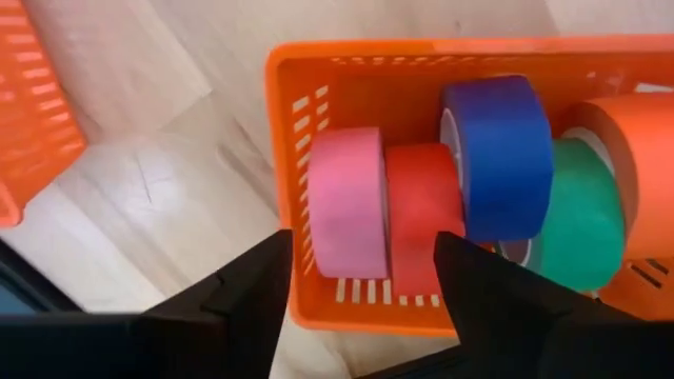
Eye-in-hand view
Turn the picture a full 360 degrees. Is the green roll at 585,215 now to the right or left of the red roll at 420,215? right
If this photo were mirrored horizontally, which would appear on the left, the pink roll at 344,200 or the blue roll at 497,153? the blue roll
To line the orange roll at 627,125 up horizontally with the red roll at 420,215 in the image, which way should it not slide, right or left? right
Suppose a light puff of air blows the pink roll at 344,200 slightly toward the camera's left. Do the pink roll at 344,200 and the green roll at 585,215 end up further apart or closer together? further apart
Moving the blue roll at 497,153 the greatest distance sideways to touch a side border, which border, left or right, would it touch? left
Pushing the orange roll at 627,125 from its left side in the image, would it travel toward the edge or the middle of the photo? the edge
